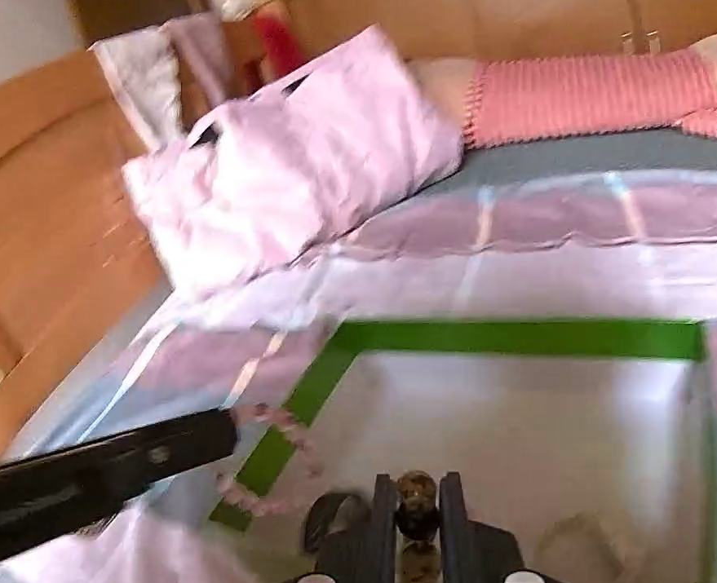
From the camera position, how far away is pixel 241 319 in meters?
0.643

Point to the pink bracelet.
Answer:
(283,493)

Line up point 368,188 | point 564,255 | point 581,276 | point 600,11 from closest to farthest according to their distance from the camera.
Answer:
1. point 581,276
2. point 564,255
3. point 368,188
4. point 600,11

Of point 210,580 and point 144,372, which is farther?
point 144,372

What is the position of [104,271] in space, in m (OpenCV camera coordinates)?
(-0.408, -0.043, 0.733)

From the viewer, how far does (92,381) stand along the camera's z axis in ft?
2.089

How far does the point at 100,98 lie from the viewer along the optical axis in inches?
28.30

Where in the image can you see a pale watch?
(583, 542)

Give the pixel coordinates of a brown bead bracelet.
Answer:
(418, 523)

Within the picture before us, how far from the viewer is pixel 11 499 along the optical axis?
0.275 feet

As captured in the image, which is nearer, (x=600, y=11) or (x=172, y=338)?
(x=172, y=338)

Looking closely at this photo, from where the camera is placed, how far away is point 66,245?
673 millimetres

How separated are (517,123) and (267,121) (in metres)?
0.482

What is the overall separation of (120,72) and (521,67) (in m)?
0.770

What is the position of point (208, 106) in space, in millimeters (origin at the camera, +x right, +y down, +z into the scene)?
(-310, -382, 949)

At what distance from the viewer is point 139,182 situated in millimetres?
758

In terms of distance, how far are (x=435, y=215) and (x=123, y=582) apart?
1.989 ft

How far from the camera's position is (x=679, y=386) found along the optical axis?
0.294m

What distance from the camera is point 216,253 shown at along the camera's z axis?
72.7cm

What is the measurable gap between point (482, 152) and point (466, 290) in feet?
1.731
